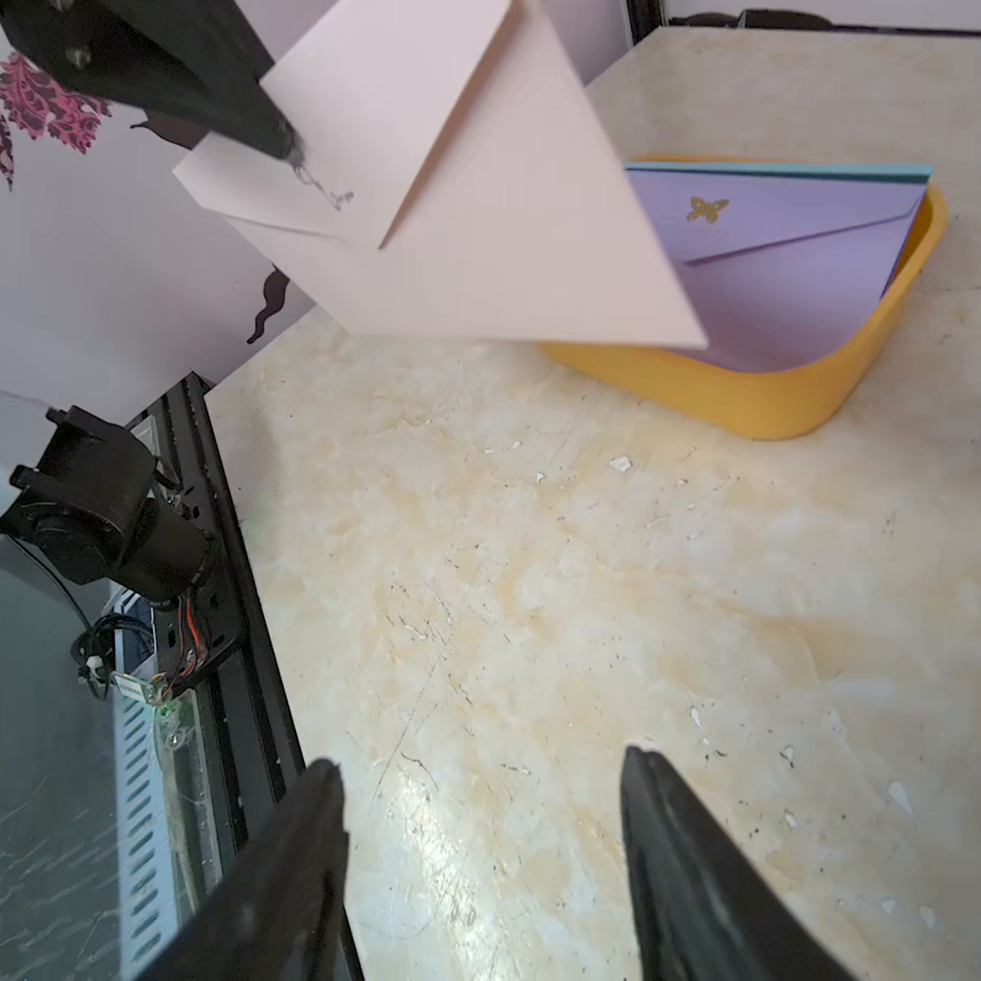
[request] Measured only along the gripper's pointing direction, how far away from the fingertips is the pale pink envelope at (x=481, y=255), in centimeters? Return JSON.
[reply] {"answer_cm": 12.4}
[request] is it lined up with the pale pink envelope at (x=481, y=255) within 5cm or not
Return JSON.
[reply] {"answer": false}
